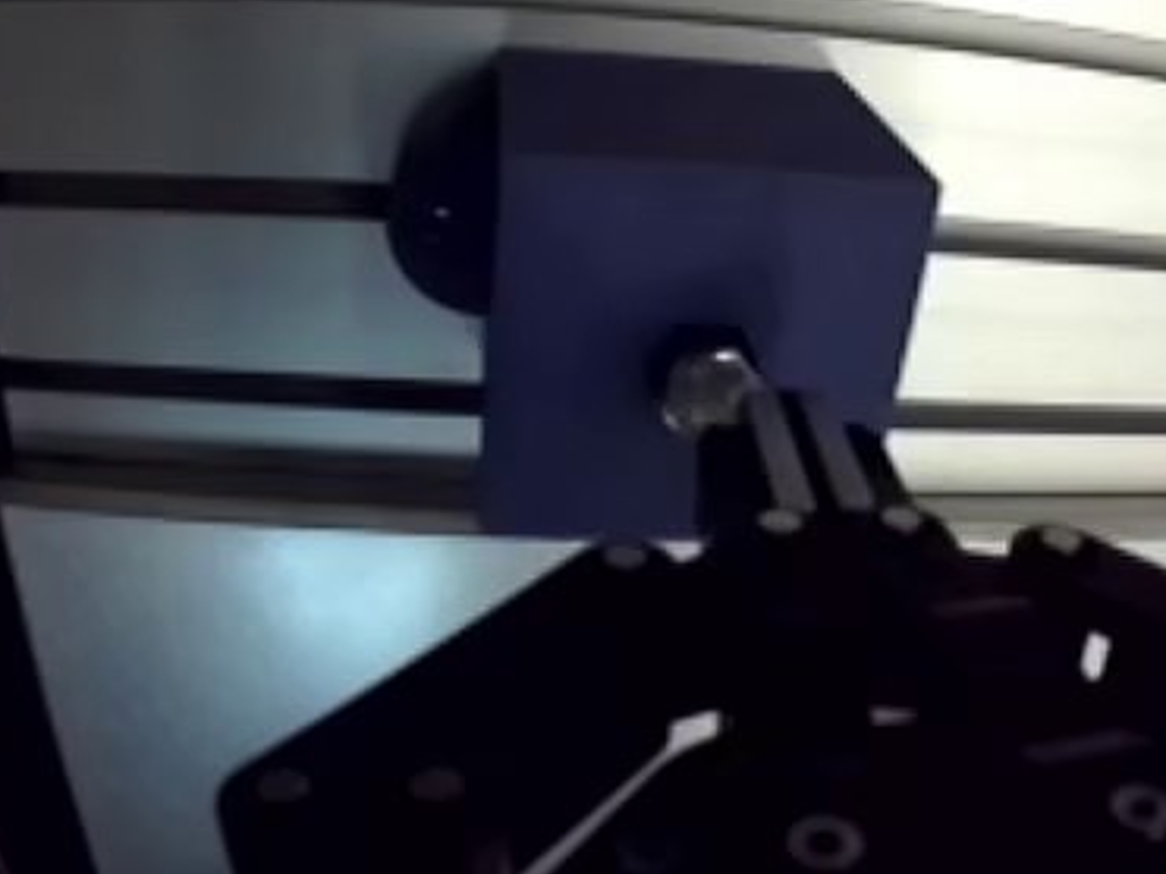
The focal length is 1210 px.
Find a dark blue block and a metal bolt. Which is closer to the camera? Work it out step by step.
Dark blue block: pixel (715, 193), depth: about 19.6 cm
Metal bolt: pixel (281, 784), depth: about 9.4 cm
Compare the depths: 9.4 < 19.6
Closer: metal bolt
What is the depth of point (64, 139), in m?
0.255
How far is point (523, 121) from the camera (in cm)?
20.4
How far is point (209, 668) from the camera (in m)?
0.312
